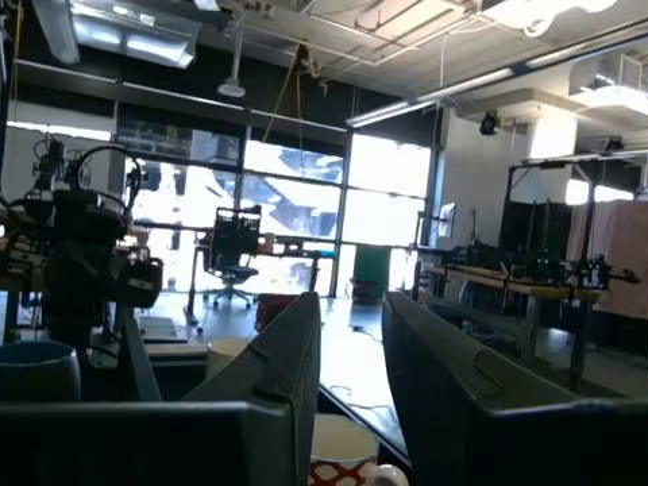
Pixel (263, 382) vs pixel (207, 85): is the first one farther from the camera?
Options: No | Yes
No

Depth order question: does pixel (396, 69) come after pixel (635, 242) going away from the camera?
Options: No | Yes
Yes

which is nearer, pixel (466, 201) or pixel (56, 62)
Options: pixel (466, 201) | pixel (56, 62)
pixel (56, 62)

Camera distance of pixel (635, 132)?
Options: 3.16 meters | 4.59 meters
4.59 meters

